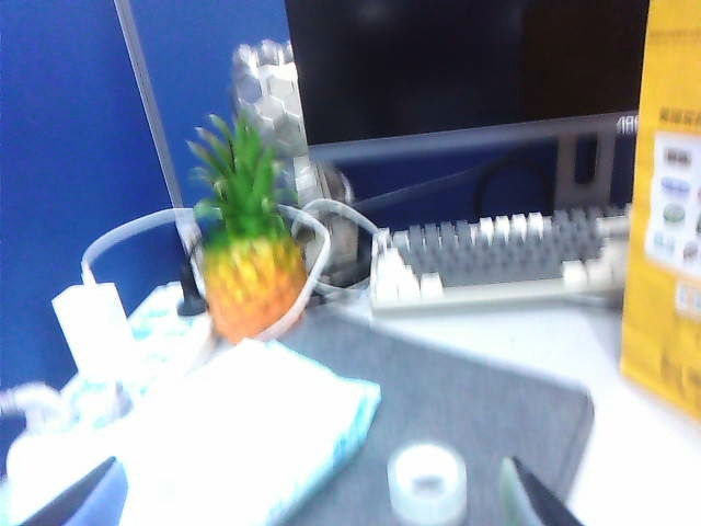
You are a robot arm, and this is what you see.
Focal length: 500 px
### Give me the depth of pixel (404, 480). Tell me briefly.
Relative to the camera, pixel (404, 480) sits at a depth of 0.291 metres.

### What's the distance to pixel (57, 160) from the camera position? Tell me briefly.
Pixel (57, 160) has a depth from the camera of 0.456 metres.

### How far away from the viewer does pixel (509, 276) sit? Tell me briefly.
In this image, the depth of pixel (509, 276) is roughly 0.514 metres.

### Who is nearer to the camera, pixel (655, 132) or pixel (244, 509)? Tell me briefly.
Of pixel (655, 132) and pixel (244, 509), the camera is closer to pixel (244, 509).

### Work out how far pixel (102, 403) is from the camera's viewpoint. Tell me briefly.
Along the camera's viewing axis, pixel (102, 403) is 0.382 metres out.

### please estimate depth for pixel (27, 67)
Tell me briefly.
Along the camera's viewing axis, pixel (27, 67) is 0.424 metres out.

